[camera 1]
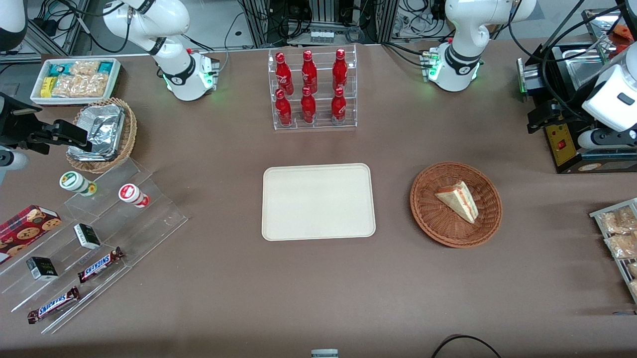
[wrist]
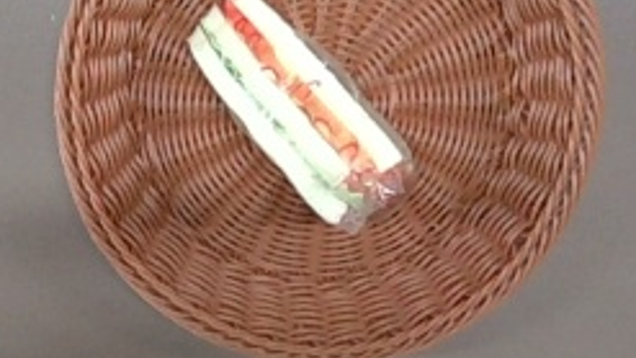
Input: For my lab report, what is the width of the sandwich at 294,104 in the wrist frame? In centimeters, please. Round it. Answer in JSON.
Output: {"answer_cm": 5}
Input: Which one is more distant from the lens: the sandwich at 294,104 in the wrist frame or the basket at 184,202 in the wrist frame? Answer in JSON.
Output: {"answer": "basket"}
